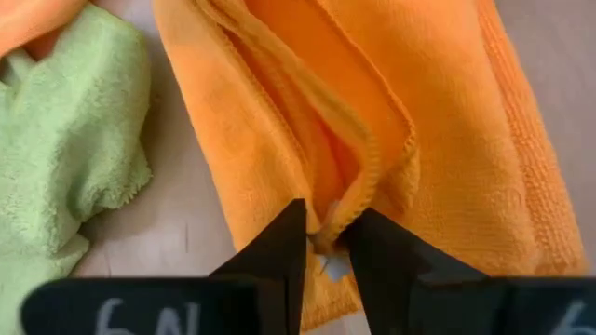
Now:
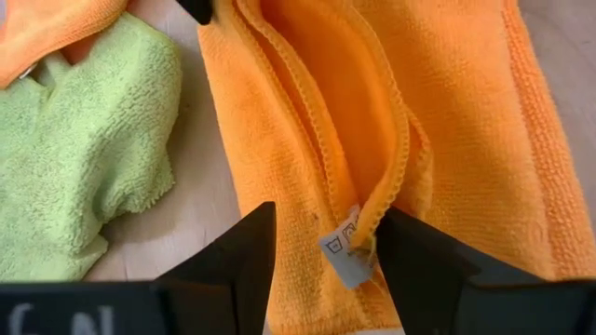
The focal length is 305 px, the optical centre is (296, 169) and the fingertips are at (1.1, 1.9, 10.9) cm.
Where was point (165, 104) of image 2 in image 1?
[134, 95]
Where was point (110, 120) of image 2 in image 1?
[76, 114]
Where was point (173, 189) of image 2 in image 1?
[151, 182]
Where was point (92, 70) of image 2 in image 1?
[58, 65]
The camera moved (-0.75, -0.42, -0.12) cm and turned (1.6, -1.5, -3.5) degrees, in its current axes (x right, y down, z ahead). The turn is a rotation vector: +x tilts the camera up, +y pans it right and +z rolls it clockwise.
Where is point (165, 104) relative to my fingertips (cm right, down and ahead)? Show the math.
Match in image 1: (134, 95)
Lens distortion: small
With the camera's turn undone = (134, 95) rotated by (-1.6, 1.5, 3.5) degrees = (150, 96)
Disparity in x = 150 - 165 = -15 px
Pixels from centre = 150 - 296 = -146 px
Depth = (focal length * move right - pixels from centre * move ahead) / disparity = (305 * (-0.75) - (-146) * (-0.12)) / (-15) = (-228.75 - 17.52) / (-15) = -246.27 / (-15) = 16.4 cm
Right of the camera = (x - centre x) * depth / focal length = (165 - 296) * 16.4 / 305 = -7.0 cm
Down from the camera = (y - centre y) * depth / focal length = (104 - 169) * 16.4 / 305 = -3.5 cm
From the fingertips = (right, down, depth) - fingertips = (-7.0, -3.5, 16.4) - (1.1, 1.9, 10.9) = (-8.1, -5.4, 5.5) cm
Between the fingers? no
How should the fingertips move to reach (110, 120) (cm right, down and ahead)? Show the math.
Match in image 1: (76, 114)
Lens distortion: small
With the camera's turn undone = (76, 114) rotated by (-1.6, 1.5, 3.5) degrees = (92, 111)
Disparity in x = 92 - 110 = -18 px
Pixels from centre = 92 - 296 = -204 px
Depth = (focal length * move right - pixels from centre * move ahead) / disparity = (305 * (-0.75) - (-204) * (-0.12)) / (-18) = (-228.75 - 24.48) / (-18) = -253.23 / (-18) = 14.1 cm
Right of the camera = (x - centre x) * depth / focal length = (110 - 296) * 14.1 / 305 = -8.6 cm
Down from the camera = (y - centre y) * depth / focal length = (120 - 169) * 14.1 / 305 = -2.3 cm
From the fingertips = (right, down, depth) - fingertips = (-8.6, -2.3, 14.1) - (1.1, 1.9, 10.9) = (-9.7, -4.2, 3.2) cm
Between the fingers? no
